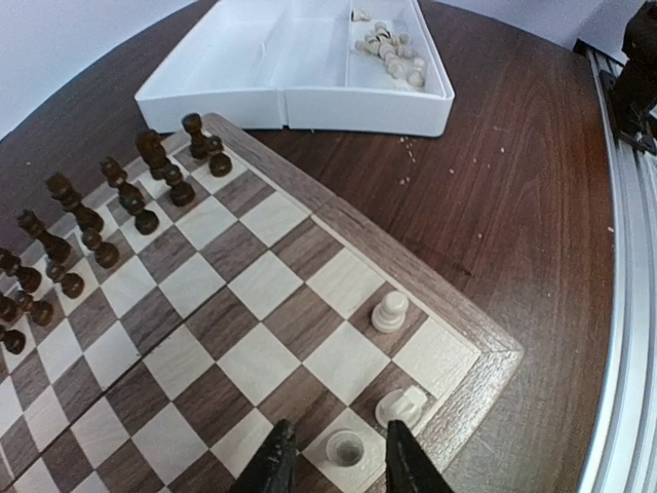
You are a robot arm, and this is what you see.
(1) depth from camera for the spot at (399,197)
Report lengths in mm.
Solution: ~242 millimeters
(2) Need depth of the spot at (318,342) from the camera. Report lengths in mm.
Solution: ~163 millimeters
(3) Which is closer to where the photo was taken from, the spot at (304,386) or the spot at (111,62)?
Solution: the spot at (304,386)
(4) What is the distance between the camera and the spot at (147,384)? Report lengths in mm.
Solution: ~148 millimeters
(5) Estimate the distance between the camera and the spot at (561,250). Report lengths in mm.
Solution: ~221 millimeters
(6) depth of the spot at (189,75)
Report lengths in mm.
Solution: ~325 millimeters
